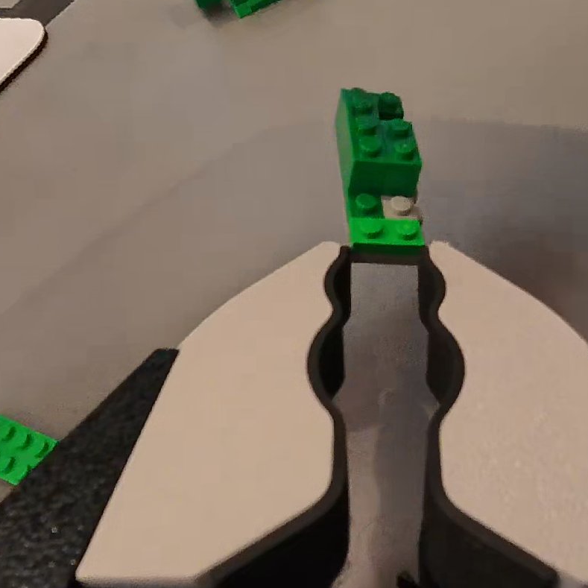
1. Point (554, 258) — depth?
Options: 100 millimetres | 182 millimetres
182 millimetres
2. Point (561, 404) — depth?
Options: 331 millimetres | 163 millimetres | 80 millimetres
80 millimetres
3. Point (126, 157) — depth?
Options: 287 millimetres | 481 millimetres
287 millimetres
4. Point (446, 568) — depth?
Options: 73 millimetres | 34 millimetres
73 millimetres
